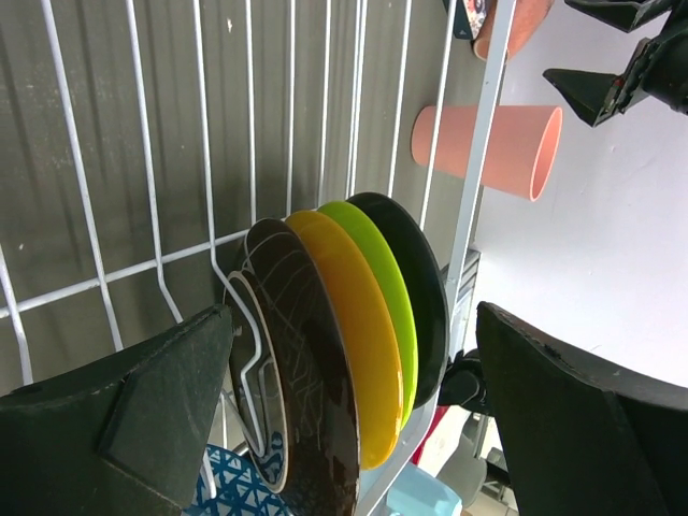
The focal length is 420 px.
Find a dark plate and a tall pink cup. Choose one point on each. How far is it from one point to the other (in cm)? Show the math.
Dark plate: at (410, 246), depth ≈ 23.7 cm
Tall pink cup: at (524, 137), depth ≈ 36.2 cm
Offset in the image plane ≈ 15.3 cm
Depth offset = 36.2 - 23.7 = 12.5 cm
Total distance = √(offset in the image plane² + depth offset²) = √(15.3² + 12.5²) = 19.8 cm
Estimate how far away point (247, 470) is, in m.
0.235
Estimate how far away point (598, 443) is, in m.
0.073
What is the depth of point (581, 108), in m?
0.457
